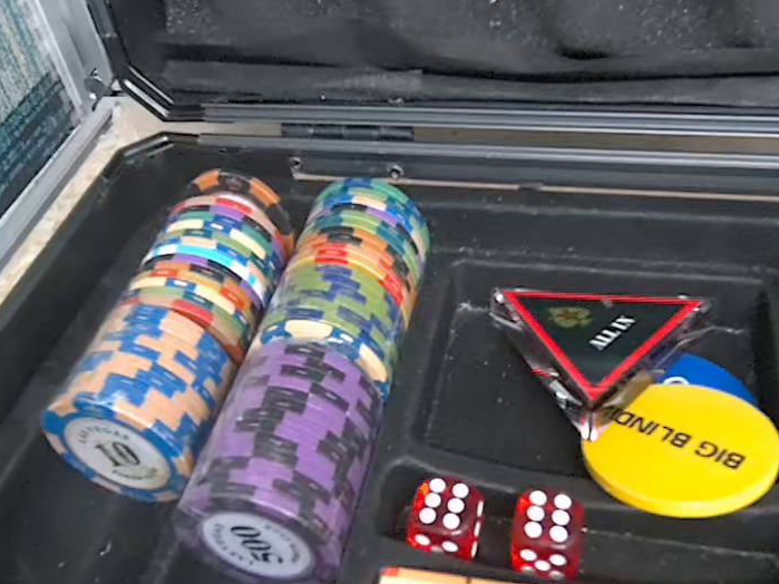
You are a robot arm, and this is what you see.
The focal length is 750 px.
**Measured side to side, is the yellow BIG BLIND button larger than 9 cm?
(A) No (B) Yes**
A

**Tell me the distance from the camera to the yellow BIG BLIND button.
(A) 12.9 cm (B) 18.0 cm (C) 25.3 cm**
B

